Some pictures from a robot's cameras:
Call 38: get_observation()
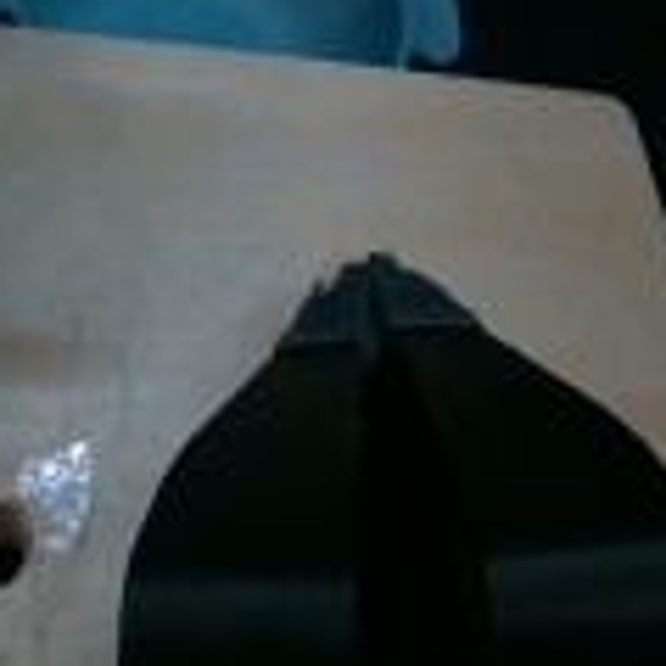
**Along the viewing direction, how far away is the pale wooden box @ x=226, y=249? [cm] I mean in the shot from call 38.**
15.9 centimeters.

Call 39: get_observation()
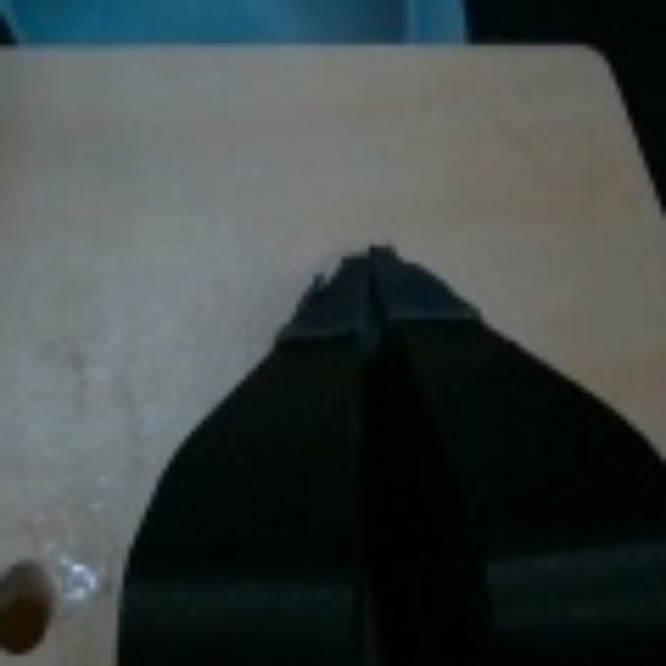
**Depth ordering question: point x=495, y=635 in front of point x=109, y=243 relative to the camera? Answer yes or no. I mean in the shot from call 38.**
Yes.

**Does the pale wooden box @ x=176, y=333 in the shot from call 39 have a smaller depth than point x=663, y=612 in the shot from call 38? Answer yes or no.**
No.

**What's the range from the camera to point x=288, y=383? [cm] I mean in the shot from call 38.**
10.2 centimeters.

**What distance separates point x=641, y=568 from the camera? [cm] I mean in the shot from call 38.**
7.5 centimeters.

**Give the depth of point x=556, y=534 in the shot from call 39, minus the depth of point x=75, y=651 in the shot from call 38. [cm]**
-5.0 centimeters.

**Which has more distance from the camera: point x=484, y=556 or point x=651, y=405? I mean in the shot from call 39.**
Point x=651, y=405.

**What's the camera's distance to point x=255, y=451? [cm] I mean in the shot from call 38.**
9.0 centimeters.

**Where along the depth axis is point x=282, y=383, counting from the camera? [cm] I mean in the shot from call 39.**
10.2 centimeters.

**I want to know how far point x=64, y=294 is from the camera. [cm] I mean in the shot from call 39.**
14.3 centimeters.

